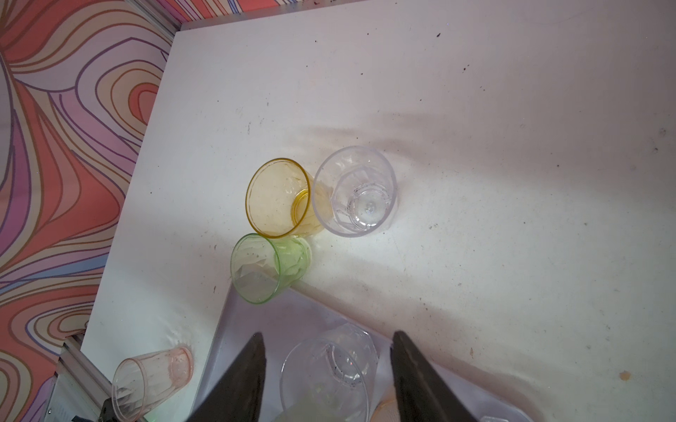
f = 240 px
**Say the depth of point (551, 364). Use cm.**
21.8 centimetres.

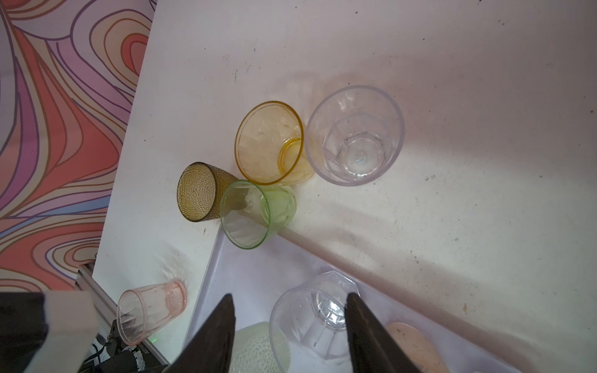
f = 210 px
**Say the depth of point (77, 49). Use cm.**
43.8 centimetres.

